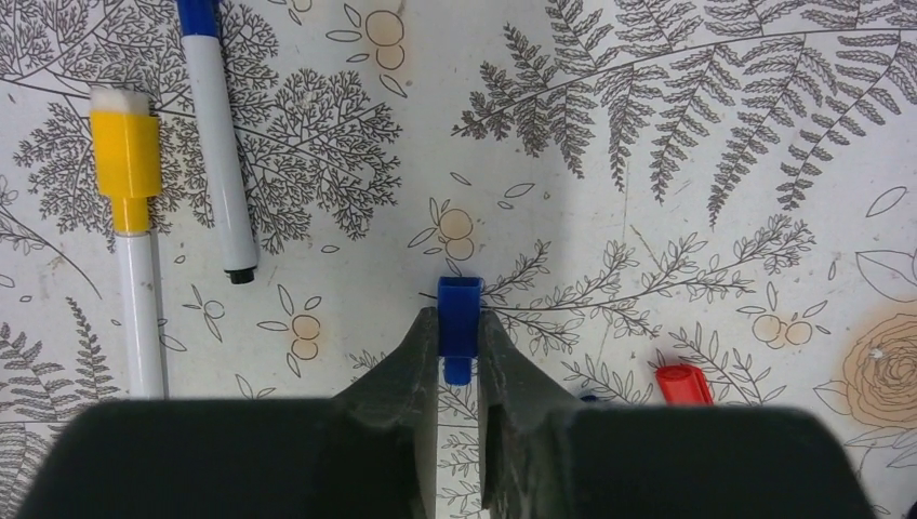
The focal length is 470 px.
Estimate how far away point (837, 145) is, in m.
0.135
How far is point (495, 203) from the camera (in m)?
0.143
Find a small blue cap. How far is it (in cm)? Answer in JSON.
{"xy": [459, 314], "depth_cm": 14.3}
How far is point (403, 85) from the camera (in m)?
0.136
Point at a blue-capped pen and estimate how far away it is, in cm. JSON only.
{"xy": [217, 141], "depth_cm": 13.5}
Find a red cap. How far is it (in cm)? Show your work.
Location: (681, 384)
Endpoints: (658, 384), (707, 384)
Size in the image = 707 − 658 = 49 px
True size ≈ 1.6 cm
Depth = focal length × true size ÷ size in the image = 470 × 1.6 ÷ 49 = 15.3 cm
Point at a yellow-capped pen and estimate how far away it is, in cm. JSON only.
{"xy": [130, 216], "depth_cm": 13.9}
